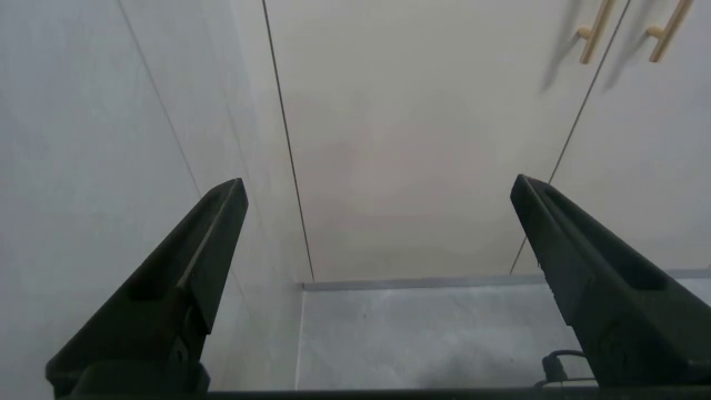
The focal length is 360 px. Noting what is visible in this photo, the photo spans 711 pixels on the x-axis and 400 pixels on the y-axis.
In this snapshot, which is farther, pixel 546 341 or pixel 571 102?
pixel 546 341

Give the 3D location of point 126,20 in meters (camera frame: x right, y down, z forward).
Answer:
(-0.116, -0.094, 0.181)

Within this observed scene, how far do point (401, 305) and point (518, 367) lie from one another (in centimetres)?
25.3

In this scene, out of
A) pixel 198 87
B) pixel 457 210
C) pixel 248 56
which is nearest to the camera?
pixel 198 87

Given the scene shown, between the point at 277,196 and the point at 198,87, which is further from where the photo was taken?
the point at 277,196

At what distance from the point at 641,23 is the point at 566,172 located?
20.9 cm

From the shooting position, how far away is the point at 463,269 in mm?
692

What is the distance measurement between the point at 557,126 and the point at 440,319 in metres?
0.456

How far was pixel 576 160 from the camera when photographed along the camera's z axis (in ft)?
1.726

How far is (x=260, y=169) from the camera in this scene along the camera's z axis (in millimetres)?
441

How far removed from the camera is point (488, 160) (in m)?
0.514

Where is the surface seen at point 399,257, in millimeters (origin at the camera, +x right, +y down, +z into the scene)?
(80, 95, 651)

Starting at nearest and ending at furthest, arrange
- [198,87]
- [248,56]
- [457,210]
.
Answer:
[198,87], [248,56], [457,210]

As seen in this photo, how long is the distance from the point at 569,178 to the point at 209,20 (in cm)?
52.7

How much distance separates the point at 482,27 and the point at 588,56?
4.92 inches

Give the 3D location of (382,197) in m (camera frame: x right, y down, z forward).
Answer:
(0.042, -0.011, 0.545)

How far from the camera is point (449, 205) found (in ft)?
1.868

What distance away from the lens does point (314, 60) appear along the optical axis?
15.53 inches

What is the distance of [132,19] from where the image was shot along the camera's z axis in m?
0.187

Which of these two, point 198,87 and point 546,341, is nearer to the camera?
point 198,87

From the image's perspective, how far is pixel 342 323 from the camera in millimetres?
755

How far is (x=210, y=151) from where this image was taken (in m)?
0.286

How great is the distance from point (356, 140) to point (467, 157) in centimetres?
16.1
